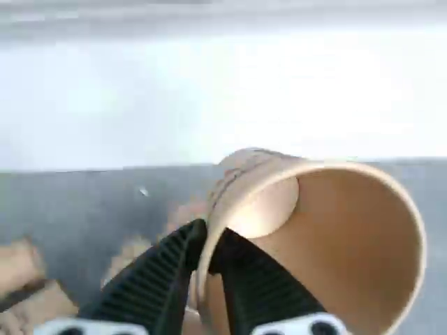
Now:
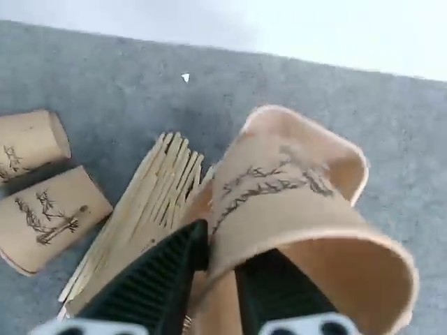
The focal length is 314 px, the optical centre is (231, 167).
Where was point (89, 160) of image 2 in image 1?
[62, 275]
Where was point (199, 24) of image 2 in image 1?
[149, 147]
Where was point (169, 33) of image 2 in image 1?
[127, 158]
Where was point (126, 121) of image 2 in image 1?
[95, 236]
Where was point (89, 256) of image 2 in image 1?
out of view
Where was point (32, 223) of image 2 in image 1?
out of view
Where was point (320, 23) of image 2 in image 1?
[241, 130]
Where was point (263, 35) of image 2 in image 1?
[201, 146]
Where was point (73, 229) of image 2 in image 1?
out of view
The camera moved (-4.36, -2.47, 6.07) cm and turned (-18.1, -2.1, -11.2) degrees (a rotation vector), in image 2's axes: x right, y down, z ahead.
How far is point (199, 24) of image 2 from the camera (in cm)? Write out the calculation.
In image 1: (149, 147)
Lens distortion: small
Corrected for the turn = (149, 147) rotated by (18.1, 2.1, 11.2) degrees = (171, 27)
Parallax in x = 171 - 199 = -28 px
Pixels from centre = 171 - 231 = -60 px
Depth = (focal length * move right - pixels from centre * move ahead) / parallax = (314 * (-4.36) - (-60) * 6.07) / (-28) = (-1369.04 - (-364.2)) / (-28) = -1004.84 / (-28) = 35.9 cm
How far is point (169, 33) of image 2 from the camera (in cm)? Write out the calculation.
In image 1: (127, 158)
Lens distortion: small
Corrected for the turn = (127, 158) rotated by (18.1, 2.1, 11.2) degrees = (147, 35)
Parallax in x = 147 - 169 = -22 px
Pixels from centre = 147 - 231 = -84 px
Depth = (focal length * move right - pixels from centre * move ahead) / parallax = (314 * (-4.36) - (-84) * 6.07) / (-22) = (-1369.04 - (-509.88)) / (-22) = -859.16 / (-22) = 39.1 cm
